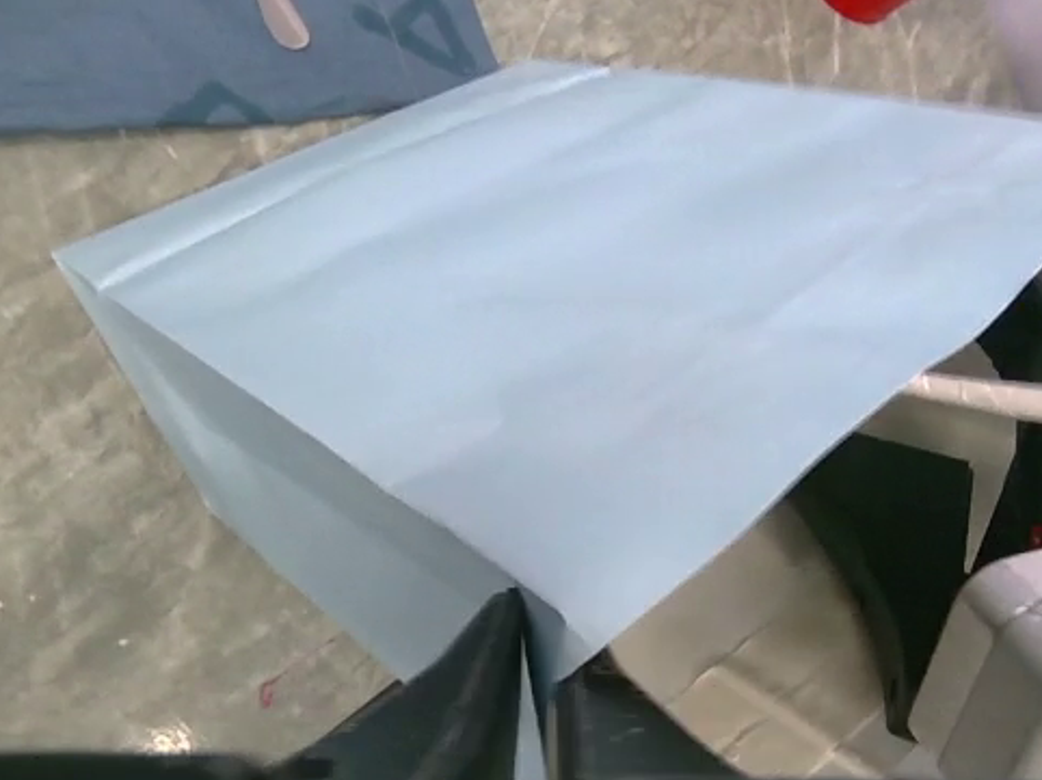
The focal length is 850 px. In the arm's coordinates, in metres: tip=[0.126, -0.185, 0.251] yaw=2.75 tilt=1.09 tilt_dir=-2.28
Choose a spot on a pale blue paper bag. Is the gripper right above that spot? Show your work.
Pale blue paper bag: pixel (535, 327)
Where the gripper would land: (538, 615)
Error right in the picture ≈ 0.011 m
Error up in the picture ≈ 0.062 m
Picture right, in the arm's axes = (cos(yaw), sin(yaw)) = (cos(2.75), sin(2.75)) = (-0.924, 0.382)
Picture up, in the arm's axes = (-sin(yaw), cos(yaw)) = (-0.382, -0.924)
Move = error right × picture right + error up × picture up = 0.011 × (-0.924, 0.382) + 0.062 × (-0.382, -0.924) = (-0.034, -0.053) m
New position = tip + move = (0.126, -0.185) + (-0.034, -0.053) = (0.092, -0.238) m
Distance to move = √((-0.034)² + (-0.053)²) = 0.063 m
Lined up (within 0.02 m)? 0.063 ≥ 0.02, so no
